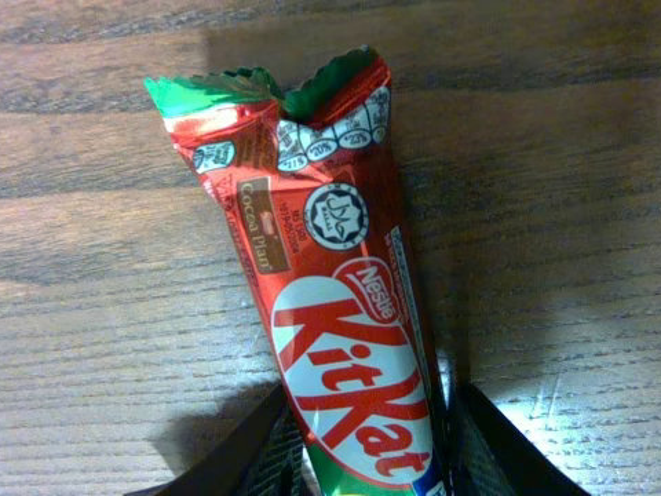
Of the point at (x=349, y=210) and the point at (x=37, y=274), the one with the larger depth is the point at (x=37, y=274).
Of the point at (x=208, y=109) and the point at (x=61, y=174), the one with the larger depth is the point at (x=61, y=174).
The actual distance between the point at (x=277, y=334) and the point at (x=190, y=152) is close to 32 millimeters.
As the crow flies, the point at (x=426, y=115) to the point at (x=208, y=109) is 37 millimeters.
The point at (x=277, y=334) lies at roughly 76 millimeters from the camera.
As the crow flies, the point at (x=349, y=210) to the point at (x=37, y=274) is 79 millimeters.
The point at (x=426, y=115) has a depth from the camera of 79 millimeters.
Along the camera's viewing axis, the point at (x=190, y=152) is 70 millimeters out.
